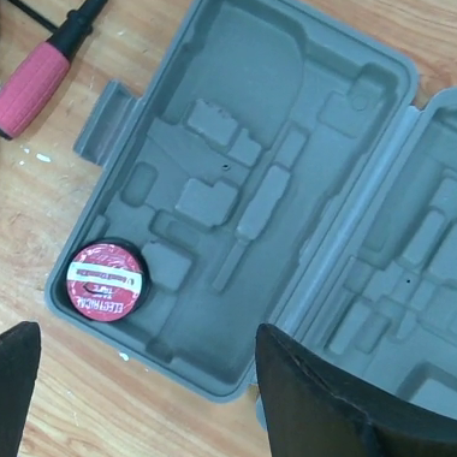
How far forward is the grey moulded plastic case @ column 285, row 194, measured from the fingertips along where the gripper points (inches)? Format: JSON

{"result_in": 4.7}

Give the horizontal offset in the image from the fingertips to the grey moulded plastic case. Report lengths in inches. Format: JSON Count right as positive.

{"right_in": 2.8}

